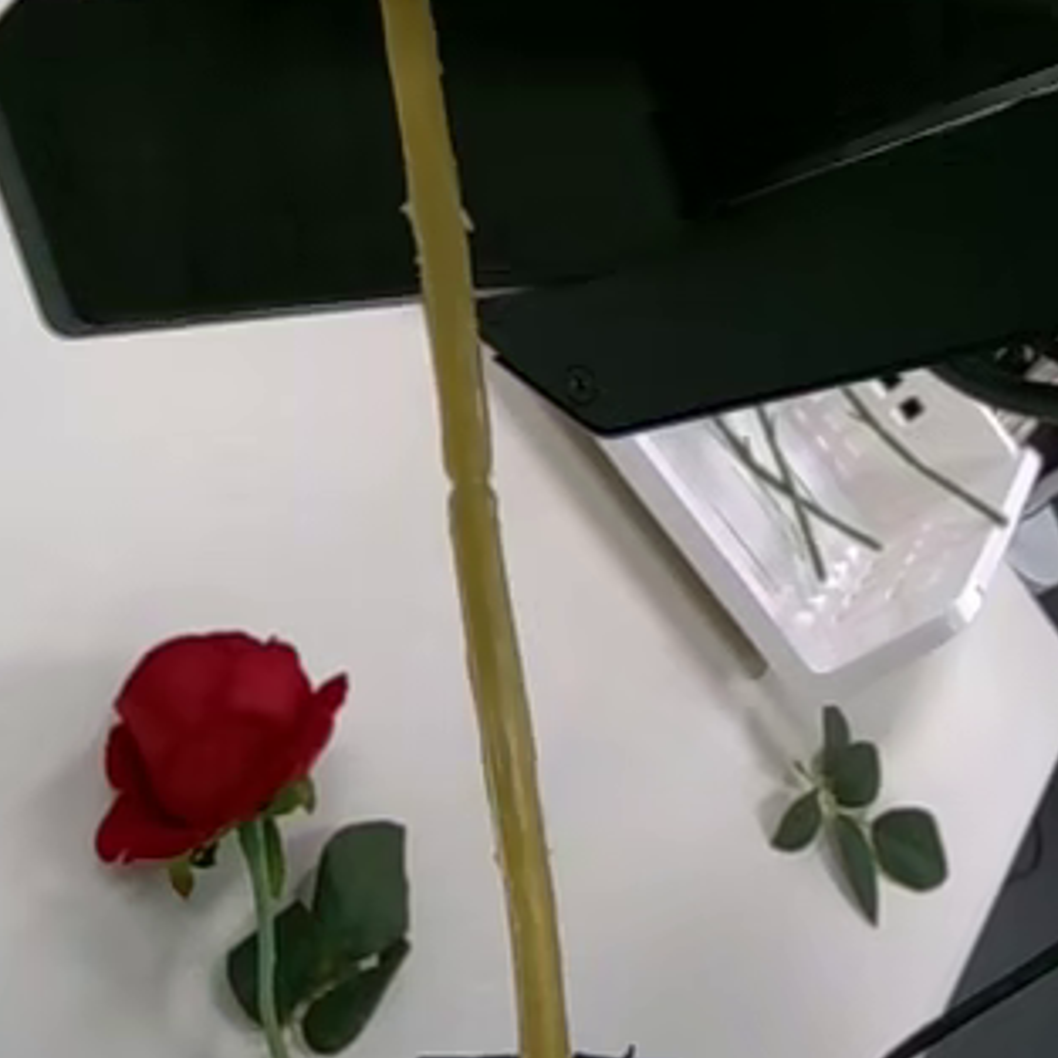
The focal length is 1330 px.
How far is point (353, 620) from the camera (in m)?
0.583
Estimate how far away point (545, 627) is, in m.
0.666
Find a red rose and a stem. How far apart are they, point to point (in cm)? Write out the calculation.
Red rose: pixel (201, 741), depth: about 43.3 cm
Stem: pixel (251, 836), depth: about 46.1 cm
Offset across the image: about 4.1 cm
Depth offset = 46.1 - 43.3 = 2.8 cm
Total distance = sqrt(offset across the image^2 + depth offset^2) = sqrt(4.1^2 + 2.8^2) = 5.0 cm
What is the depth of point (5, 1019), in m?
0.403
